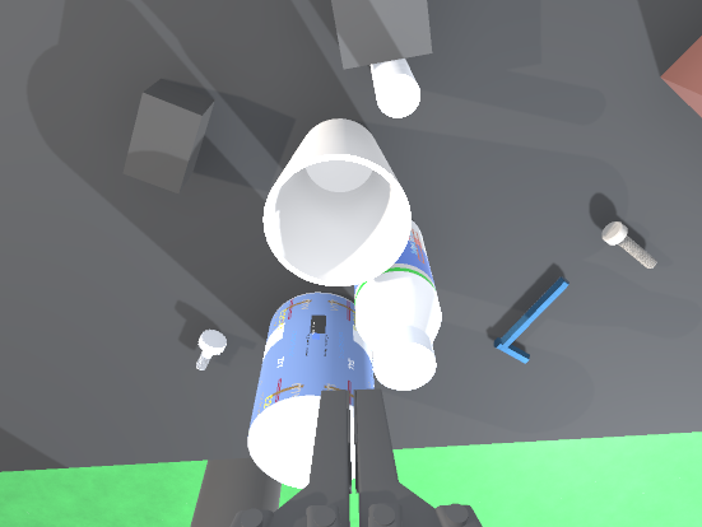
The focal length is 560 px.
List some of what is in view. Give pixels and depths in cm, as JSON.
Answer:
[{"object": "cube", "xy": [380, 9], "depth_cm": 26.3}, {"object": "block", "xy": [167, 135], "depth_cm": 30.4}, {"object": "cylinder", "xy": [395, 88], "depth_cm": 25.3}, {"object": "cup", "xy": [338, 208], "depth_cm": 33.9}, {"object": "hex key", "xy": [528, 320], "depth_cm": 40.2}, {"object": "can", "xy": [297, 377], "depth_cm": 31.9}]

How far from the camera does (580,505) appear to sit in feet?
5.308

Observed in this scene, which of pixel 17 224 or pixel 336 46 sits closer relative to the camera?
pixel 336 46

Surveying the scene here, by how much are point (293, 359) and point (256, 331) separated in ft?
0.290

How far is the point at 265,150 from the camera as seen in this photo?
344 millimetres

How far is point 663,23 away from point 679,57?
0.023m

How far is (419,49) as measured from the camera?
0.272 meters

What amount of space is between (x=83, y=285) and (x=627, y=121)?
1.223 ft

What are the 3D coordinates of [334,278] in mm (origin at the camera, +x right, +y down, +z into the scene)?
(-9, 7, 285)

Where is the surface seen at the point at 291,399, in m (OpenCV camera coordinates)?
(-0.032, 0.073, 0.306)

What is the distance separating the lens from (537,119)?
0.336 meters

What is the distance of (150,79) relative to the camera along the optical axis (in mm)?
322

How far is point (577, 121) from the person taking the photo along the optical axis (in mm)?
337

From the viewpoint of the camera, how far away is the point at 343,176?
349 mm

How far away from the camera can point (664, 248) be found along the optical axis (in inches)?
15.03

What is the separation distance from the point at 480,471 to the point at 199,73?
4.802 ft

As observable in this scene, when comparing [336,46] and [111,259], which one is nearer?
[336,46]
